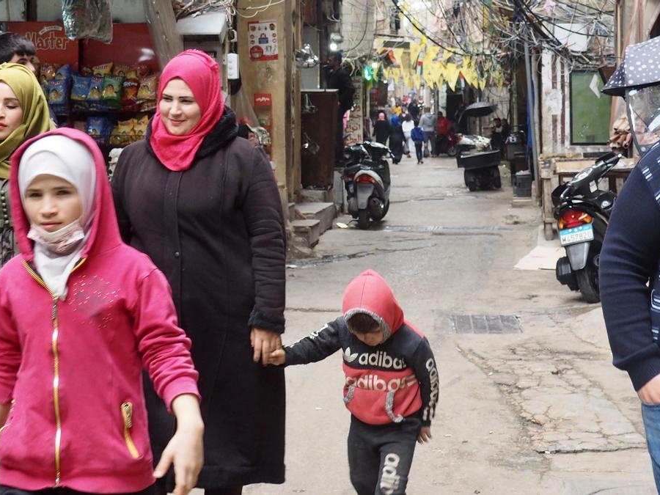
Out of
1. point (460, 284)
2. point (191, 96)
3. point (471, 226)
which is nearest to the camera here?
point (191, 96)

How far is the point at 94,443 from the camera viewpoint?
2632 mm

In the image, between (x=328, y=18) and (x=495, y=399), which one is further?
(x=328, y=18)

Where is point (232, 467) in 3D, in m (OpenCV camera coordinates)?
(-0.34, 0.77, 3.86)

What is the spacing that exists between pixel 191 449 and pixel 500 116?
113 ft

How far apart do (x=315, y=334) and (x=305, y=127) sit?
15.0m

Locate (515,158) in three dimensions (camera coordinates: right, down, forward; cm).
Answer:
(397, -192, 2381)

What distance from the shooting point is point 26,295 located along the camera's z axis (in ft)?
8.88

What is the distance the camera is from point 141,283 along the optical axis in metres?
2.74

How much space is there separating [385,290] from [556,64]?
1493cm

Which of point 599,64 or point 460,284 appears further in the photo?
point 599,64

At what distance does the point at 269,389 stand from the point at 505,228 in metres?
13.5

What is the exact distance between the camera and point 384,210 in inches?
694

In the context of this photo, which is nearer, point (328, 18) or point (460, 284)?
point (460, 284)

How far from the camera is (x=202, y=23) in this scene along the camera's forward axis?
1127cm

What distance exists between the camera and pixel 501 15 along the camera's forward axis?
2165 cm

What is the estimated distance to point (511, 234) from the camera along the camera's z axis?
16.3 meters

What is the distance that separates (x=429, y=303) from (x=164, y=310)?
782 cm

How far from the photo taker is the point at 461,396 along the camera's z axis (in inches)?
270

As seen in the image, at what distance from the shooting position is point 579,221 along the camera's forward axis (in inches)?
387

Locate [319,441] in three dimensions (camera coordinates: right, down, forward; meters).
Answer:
(-0.06, 1.04, 5.95)

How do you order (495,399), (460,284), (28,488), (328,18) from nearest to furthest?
(28,488) → (495,399) → (460,284) → (328,18)

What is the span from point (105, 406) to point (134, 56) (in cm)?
821
